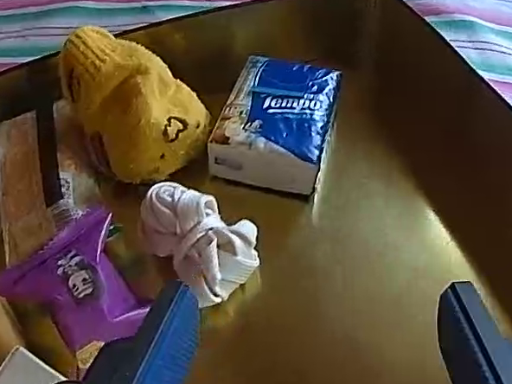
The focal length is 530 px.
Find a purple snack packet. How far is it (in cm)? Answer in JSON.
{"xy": [78, 278], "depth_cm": 17.6}
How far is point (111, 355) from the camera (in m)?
0.09
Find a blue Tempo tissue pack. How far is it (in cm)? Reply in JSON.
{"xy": [281, 122], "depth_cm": 24.7}
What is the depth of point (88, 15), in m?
0.36
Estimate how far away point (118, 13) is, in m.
0.36
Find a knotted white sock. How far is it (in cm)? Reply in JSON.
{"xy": [199, 239], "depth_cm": 20.4}
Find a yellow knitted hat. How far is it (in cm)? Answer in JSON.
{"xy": [130, 109], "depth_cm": 21.7}
